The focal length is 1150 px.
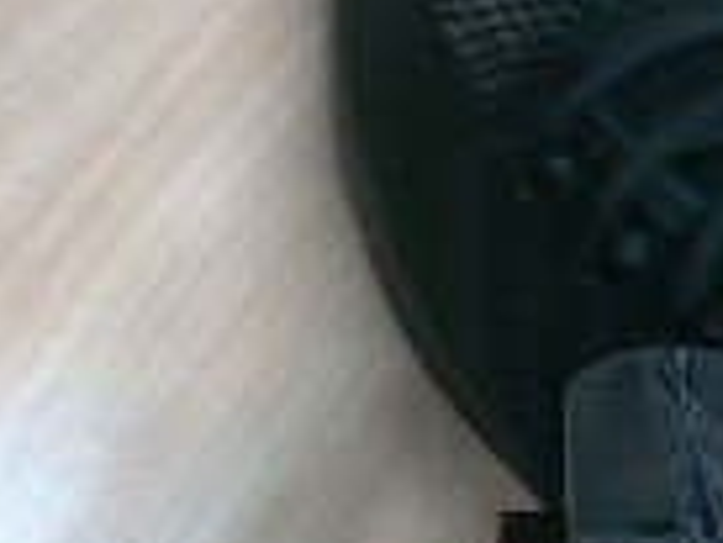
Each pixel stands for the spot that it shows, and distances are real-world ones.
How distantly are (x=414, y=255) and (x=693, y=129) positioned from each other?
2.22 inches

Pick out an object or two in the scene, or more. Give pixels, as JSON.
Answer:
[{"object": "black mesh shoe", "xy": [683, 176]}]

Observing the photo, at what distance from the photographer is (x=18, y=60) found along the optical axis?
25.9cm

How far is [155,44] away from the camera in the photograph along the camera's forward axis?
0.846 feet

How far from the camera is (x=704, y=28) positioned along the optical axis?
0.589 ft

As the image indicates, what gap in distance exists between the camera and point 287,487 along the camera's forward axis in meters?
0.223

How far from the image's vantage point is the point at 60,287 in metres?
0.241

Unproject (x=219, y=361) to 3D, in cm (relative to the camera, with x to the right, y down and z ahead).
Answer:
(-2.7, 1.8, 23.3)

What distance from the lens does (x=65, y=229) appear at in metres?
0.245

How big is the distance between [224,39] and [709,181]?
0.409ft

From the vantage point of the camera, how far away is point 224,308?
0.776 feet

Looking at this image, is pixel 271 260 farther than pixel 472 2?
Yes

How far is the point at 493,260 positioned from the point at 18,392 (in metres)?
0.102

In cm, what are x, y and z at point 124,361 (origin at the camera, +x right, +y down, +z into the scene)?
(-4.5, 1.8, 23.5)

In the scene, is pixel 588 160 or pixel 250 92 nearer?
pixel 588 160

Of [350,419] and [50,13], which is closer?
[350,419]

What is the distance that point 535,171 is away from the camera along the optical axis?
18.1 centimetres

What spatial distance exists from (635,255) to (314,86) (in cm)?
10.3
